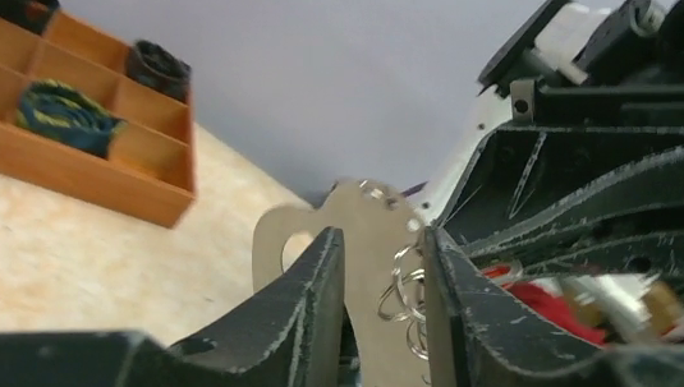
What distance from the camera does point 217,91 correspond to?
0.821 m

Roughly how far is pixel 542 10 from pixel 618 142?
376 millimetres

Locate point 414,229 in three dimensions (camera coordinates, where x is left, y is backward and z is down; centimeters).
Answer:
(-2.5, -18.4, 1.2)

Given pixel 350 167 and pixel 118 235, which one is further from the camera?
pixel 350 167

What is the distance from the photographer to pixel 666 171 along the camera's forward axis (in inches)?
6.86

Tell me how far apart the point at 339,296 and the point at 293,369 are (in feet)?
0.159

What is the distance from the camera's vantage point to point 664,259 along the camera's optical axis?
186 mm

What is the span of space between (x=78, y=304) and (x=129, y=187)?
126 millimetres

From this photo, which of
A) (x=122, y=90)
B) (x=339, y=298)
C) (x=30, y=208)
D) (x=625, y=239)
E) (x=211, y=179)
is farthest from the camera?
(x=211, y=179)

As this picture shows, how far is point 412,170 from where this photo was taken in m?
0.845

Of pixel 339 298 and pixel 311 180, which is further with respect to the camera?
pixel 311 180

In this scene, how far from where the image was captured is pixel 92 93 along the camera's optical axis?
0.637 metres

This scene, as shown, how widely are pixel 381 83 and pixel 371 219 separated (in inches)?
24.71

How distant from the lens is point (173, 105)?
67.5cm

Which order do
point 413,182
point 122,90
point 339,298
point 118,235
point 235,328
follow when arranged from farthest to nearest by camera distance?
point 413,182 → point 122,90 → point 118,235 → point 339,298 → point 235,328

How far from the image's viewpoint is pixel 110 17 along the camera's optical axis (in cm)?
79.1

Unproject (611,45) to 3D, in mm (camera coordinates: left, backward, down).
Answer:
(-156, -304, -86)

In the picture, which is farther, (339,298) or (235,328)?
(339,298)

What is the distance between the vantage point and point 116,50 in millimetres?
693

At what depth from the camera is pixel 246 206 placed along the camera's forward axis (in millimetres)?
708

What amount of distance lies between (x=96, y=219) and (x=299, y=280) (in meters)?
0.485

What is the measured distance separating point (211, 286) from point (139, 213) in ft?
0.333

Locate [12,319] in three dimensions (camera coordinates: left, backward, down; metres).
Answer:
(0.236, -0.417, 0.090)
